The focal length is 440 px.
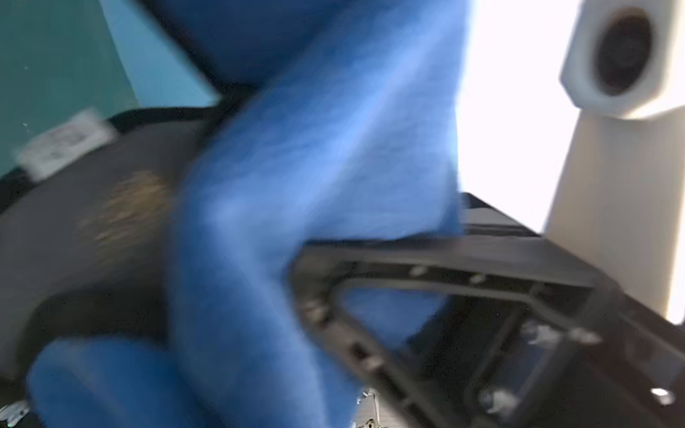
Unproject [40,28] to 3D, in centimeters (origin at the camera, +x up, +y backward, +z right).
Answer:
(11.1, -28.3, -19.2)

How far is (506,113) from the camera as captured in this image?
0.450 meters

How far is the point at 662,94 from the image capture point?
0.107m

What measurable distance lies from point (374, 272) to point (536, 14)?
0.385 m

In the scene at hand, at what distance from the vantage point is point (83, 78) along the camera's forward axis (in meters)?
0.328

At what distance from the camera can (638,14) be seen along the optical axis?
114mm

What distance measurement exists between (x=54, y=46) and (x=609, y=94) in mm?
327

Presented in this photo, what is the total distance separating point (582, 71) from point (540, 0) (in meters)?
0.317

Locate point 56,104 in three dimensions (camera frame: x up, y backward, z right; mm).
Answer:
(69, -297, -189)

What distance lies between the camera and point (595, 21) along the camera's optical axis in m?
0.124

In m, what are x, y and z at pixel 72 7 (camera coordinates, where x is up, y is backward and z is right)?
(0.138, -0.314, -0.192)

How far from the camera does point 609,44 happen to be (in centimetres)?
12.2

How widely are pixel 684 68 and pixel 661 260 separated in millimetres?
48

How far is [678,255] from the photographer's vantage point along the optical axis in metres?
0.116

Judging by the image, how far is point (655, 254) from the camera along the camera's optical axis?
120mm

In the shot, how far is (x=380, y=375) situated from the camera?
11.8cm
